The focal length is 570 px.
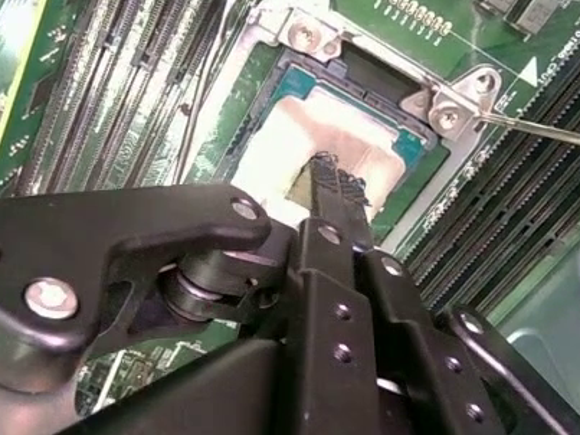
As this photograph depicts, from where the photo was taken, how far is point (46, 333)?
0.06 meters

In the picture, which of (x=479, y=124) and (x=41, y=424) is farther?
(x=479, y=124)

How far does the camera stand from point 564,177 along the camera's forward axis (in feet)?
0.57

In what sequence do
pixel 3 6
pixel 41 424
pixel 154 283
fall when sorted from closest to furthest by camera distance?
pixel 41 424 → pixel 154 283 → pixel 3 6

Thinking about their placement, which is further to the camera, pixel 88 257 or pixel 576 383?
pixel 576 383

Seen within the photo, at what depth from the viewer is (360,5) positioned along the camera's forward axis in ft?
0.49

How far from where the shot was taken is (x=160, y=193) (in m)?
0.10

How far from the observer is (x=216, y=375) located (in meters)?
0.07

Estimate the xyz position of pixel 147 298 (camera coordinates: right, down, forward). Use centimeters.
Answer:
(-2.7, 1.6, 10.8)

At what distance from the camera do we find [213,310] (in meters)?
0.11

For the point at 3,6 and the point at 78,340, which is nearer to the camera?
the point at 78,340

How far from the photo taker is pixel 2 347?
6.4 cm

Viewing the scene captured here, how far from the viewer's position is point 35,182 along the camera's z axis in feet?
0.56

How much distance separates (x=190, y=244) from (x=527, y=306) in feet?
0.47

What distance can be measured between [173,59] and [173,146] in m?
0.03

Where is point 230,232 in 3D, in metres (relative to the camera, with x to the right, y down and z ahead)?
(-0.011, 0.003, 0.104)

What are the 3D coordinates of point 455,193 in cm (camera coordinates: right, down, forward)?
(5.1, -0.7, 17.9)

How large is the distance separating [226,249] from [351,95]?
0.243 feet

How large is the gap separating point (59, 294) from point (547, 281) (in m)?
0.17

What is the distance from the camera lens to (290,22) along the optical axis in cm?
15.1

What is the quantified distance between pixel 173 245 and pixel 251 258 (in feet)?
0.06

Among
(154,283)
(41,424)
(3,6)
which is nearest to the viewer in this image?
(41,424)

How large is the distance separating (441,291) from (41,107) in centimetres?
13.8
